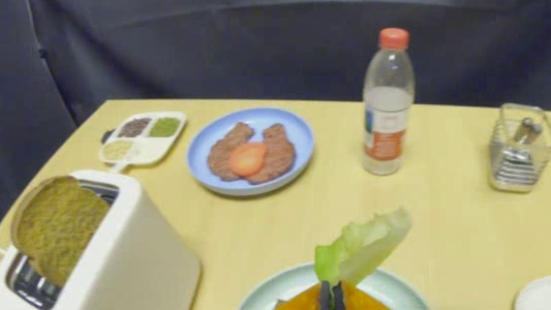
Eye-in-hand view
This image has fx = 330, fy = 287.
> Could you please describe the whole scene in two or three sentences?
A light wooden table stands in front of a dark cloth backdrop, with a white toaster holding a slice of brown bread on the left and a blue plate of what looks like meat with an orange-red slice behind it. A clear bottle with a red cap, a small divided dish and a metal wire holder are also on the table. In the foreground, a dark gripper appears to be holding a pale green leafy piece above a light green plate with something orange on it.
> What depth would a depth sensor at the camera report for the surface at <192, 121>?
about 64.9 centimeters
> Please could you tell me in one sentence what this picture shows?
It shows a tabletop set with food items, plates, a toaster and a bottle, with a gripper near a leafy green piece in the foreground.
> Of the surface at <101, 126> and the surface at <161, 245>, which one is farther from the camera?
the surface at <101, 126>
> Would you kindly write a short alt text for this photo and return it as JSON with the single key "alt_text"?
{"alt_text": "A table with a toaster, plates of food, a bottle and a leafy green piece near a dark gripper"}
> From where this photo was taken, how far away is the surface at <80, 124>?
about 89.4 centimeters
> Guess how far the plate @ <407, 295> is from the lens.
about 28.8 centimeters
